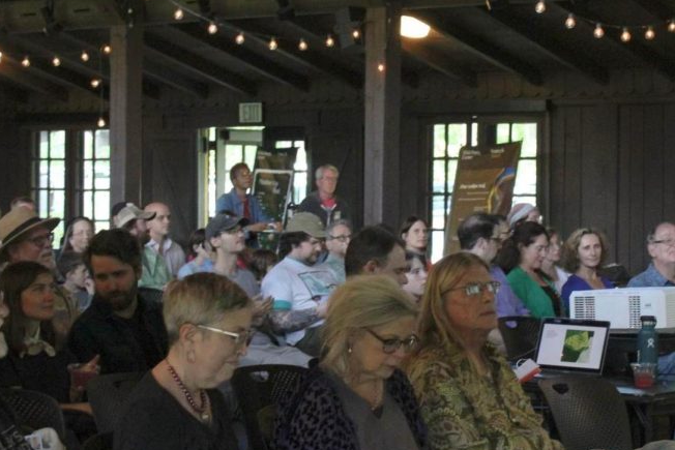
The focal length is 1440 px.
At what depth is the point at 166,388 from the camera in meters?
3.33

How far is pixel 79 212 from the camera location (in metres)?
18.5

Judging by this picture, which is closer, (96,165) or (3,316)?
(3,316)

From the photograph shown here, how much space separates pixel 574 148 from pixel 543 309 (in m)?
7.40

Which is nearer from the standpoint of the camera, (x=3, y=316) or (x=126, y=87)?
(x=3, y=316)

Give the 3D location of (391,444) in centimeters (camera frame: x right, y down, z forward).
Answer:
(14, 57, 377)

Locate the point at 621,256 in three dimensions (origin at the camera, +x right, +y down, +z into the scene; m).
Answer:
(2.83, 0.31, 14.19)

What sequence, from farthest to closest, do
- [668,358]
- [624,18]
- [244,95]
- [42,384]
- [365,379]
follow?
[244,95], [624,18], [668,358], [42,384], [365,379]

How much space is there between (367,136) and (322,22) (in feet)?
9.70

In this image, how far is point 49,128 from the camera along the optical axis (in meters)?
18.9

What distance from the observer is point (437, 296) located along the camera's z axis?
4.20 metres

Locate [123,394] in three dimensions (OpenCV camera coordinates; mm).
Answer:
(-620, 493, 4250)

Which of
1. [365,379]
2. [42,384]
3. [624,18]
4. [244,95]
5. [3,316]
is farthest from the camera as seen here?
[244,95]

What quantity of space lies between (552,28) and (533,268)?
21.0 ft

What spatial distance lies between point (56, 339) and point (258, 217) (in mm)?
9522

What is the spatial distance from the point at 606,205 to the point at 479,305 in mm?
10418

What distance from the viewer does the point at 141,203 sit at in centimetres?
1506

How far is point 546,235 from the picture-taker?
755cm

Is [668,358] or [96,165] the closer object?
[668,358]

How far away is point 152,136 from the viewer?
17847 mm

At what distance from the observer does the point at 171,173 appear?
17616mm

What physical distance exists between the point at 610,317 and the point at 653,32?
7674mm

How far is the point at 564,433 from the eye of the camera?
481cm
